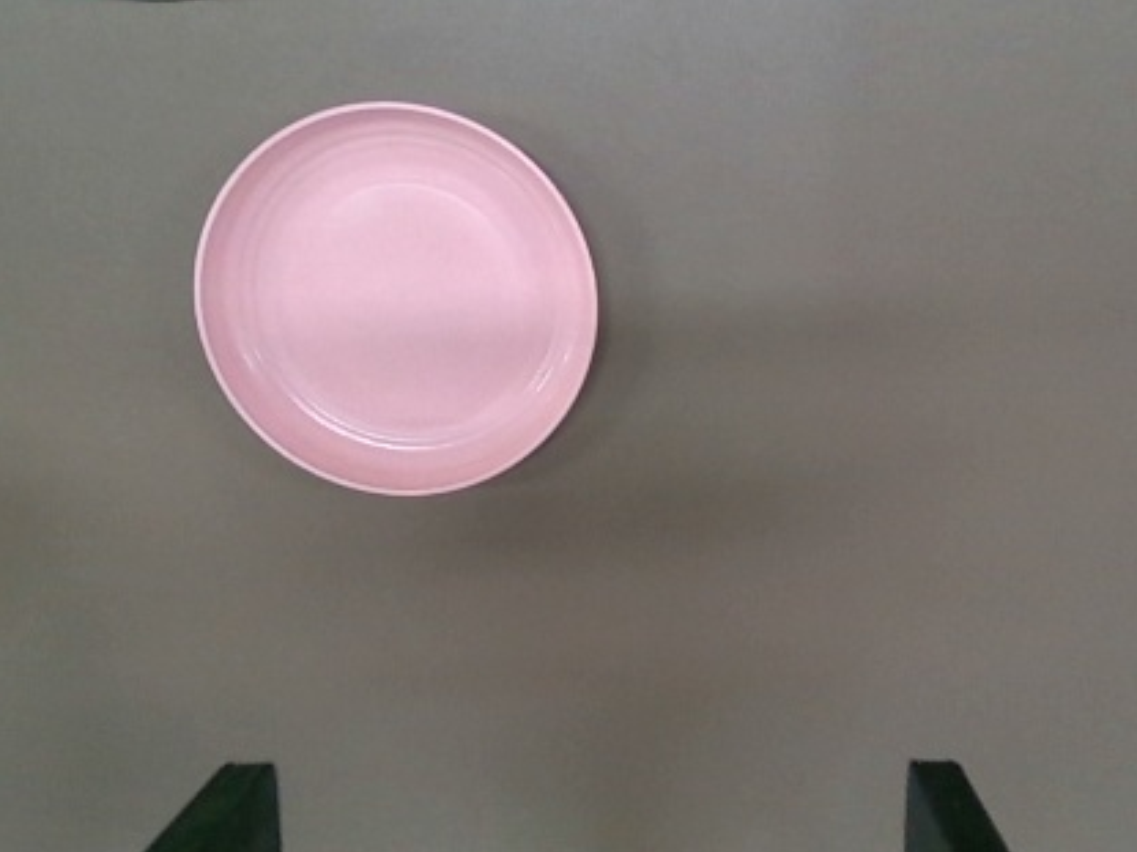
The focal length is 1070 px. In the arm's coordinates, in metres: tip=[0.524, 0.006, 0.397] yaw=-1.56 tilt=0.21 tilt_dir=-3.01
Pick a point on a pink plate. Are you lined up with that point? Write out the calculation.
Pink plate: pixel (395, 275)
Spot straight below the gripper: (622, 276)
Gap right in the image: about -0.116 m
Gap up in the image: about 0.004 m
Image right, in the arm's axes = (cos(yaw), sin(yaw)) = (cos(-1.56), sin(-1.56)) = (0.011, -1.000)
Image up, in the arm's axes = (-sin(yaw), cos(yaw)) = (1.000, 0.011)
Move = gap right * image right + gap up * image up = -0.116 * (0.011, -1.000) + 0.004 * (1.000, 0.011) = (0.003, 0.116) m
New position = tip + move = (0.524, 0.006) + (0.003, 0.116) = (0.527, 0.122) m
Distance to move = sqrt(0.003^2 + 0.116^2) = 0.116 m
Lined up (within 0.02 m)? 0.116 >= 0.02, so no
